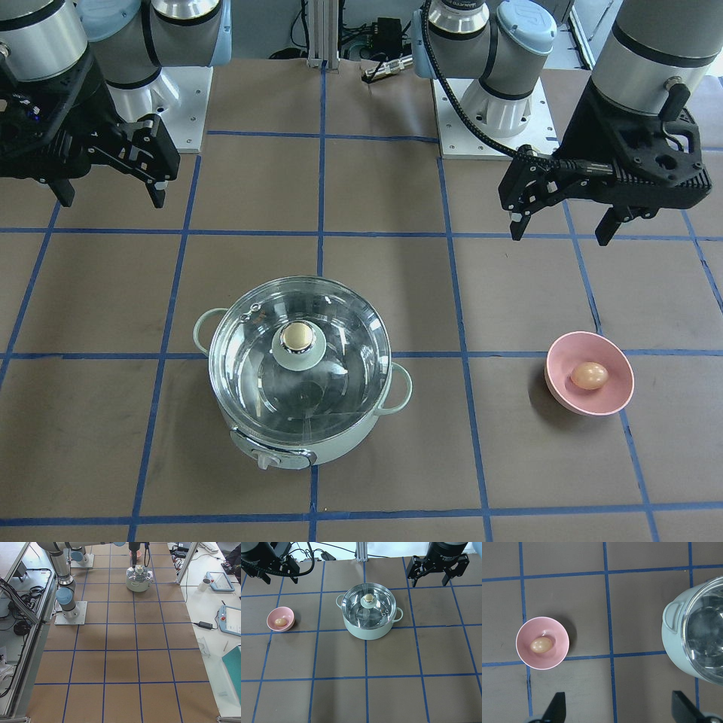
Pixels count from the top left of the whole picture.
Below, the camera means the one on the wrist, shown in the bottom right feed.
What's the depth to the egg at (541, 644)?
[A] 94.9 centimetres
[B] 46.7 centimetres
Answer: B
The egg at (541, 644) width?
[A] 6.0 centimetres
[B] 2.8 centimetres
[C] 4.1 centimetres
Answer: A
